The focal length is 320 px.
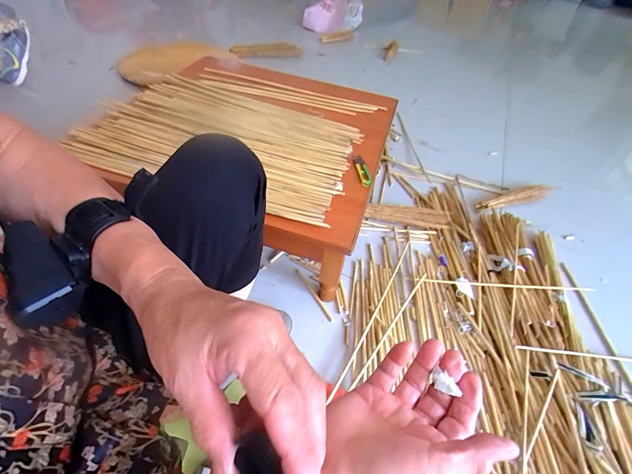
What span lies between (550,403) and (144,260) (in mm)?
790

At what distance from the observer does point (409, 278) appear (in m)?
0.853

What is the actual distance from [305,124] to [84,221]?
71.3 cm

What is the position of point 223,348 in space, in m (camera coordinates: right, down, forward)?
(-0.051, 0.061, 0.178)

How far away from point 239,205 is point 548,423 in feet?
2.362

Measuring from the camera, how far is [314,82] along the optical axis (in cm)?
103.1

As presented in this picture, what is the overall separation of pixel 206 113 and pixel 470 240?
32.76 inches

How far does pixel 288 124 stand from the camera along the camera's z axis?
2.875ft

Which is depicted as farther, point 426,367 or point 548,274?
point 548,274

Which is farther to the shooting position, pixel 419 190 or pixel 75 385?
pixel 419 190

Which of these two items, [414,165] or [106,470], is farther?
[414,165]

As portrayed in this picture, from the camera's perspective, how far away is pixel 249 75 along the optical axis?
3.447 ft

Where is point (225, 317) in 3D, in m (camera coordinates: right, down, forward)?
(-0.053, 0.047, 0.188)

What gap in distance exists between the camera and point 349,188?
722mm

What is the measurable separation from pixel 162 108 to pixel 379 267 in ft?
2.344

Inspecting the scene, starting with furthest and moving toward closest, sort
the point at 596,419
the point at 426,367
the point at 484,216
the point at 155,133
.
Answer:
the point at 484,216 > the point at 155,133 > the point at 596,419 > the point at 426,367

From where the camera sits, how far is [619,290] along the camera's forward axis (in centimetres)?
96.4

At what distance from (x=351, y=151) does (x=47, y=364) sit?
2.393 feet

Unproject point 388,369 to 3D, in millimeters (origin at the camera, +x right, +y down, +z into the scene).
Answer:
(61, 111, 270)

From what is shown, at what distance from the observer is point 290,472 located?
154 millimetres

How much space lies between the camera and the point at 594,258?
1026 mm

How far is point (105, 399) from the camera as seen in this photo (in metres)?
0.266

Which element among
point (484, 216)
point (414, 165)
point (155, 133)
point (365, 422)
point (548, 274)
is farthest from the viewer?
point (414, 165)
